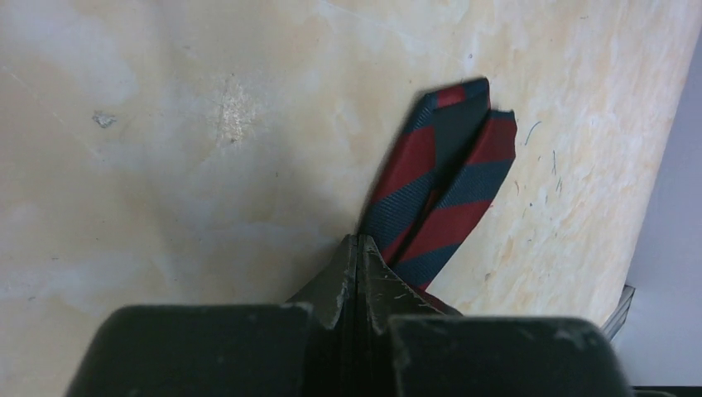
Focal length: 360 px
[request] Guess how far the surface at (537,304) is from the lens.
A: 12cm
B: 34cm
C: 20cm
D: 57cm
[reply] B
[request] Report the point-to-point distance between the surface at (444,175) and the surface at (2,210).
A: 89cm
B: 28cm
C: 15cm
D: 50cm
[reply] C
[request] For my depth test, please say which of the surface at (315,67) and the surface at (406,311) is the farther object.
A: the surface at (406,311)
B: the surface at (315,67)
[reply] B
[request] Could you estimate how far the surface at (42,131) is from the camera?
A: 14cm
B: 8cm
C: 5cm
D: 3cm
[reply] B
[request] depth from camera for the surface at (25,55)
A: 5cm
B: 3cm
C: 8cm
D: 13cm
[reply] C
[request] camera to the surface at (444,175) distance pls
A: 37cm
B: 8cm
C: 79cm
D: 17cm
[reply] D
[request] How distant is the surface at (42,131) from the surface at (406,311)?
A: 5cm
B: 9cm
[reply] B
